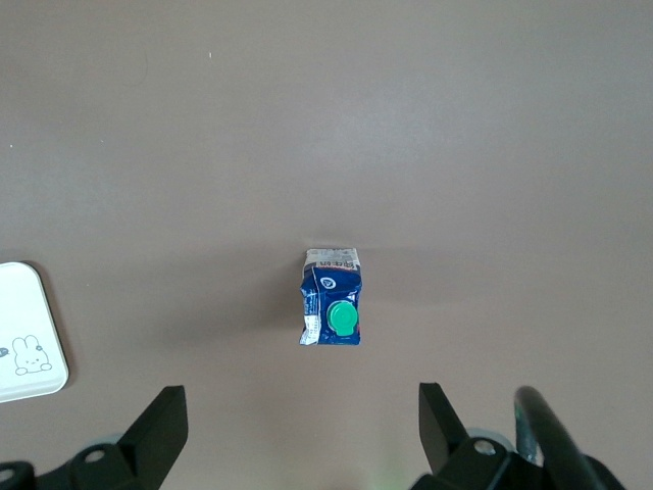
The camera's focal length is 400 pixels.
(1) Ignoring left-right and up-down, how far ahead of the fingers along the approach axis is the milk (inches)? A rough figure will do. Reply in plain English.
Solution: Approx. 10 in.
